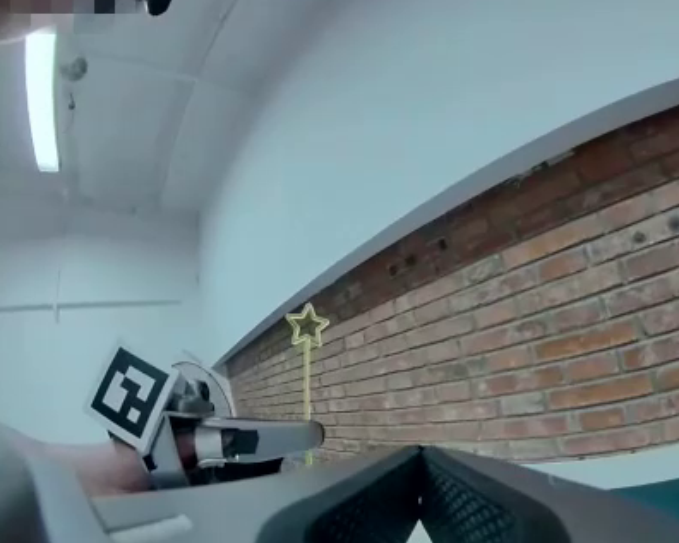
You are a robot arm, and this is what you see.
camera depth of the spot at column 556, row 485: 0.04 meters.
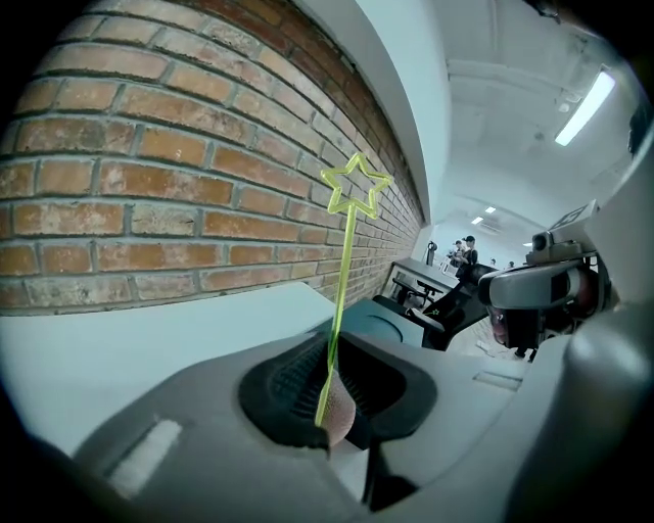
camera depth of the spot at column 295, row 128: 0.27 meters.
